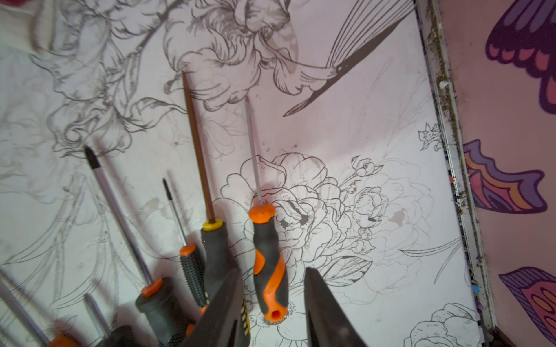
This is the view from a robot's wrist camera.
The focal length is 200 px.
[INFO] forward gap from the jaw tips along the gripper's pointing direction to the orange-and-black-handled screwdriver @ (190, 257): 3.8 cm
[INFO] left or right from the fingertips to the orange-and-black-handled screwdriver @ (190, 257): Left
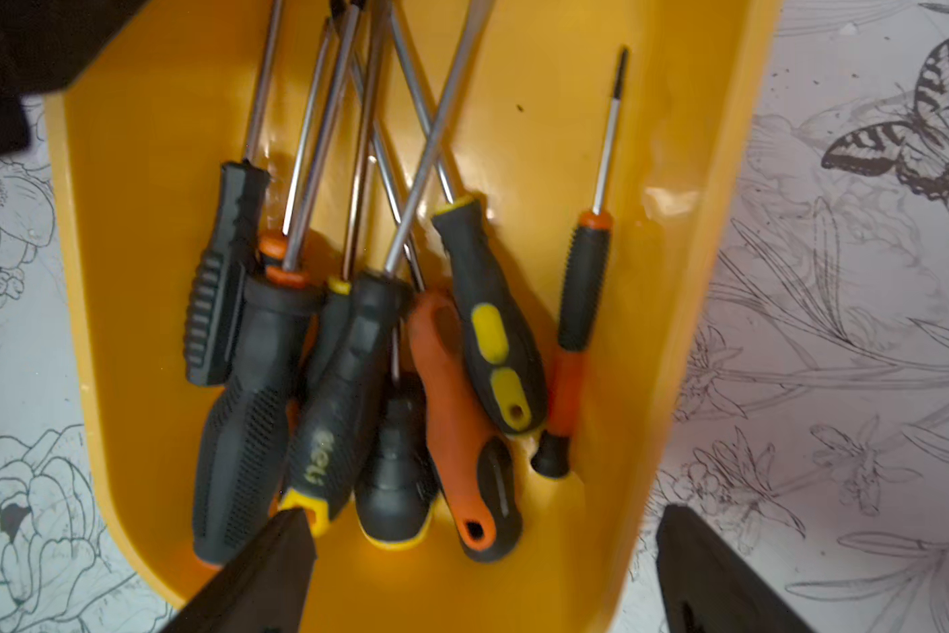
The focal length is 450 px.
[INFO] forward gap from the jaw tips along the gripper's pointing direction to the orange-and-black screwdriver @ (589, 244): 8.0 cm
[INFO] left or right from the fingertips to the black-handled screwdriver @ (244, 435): Left
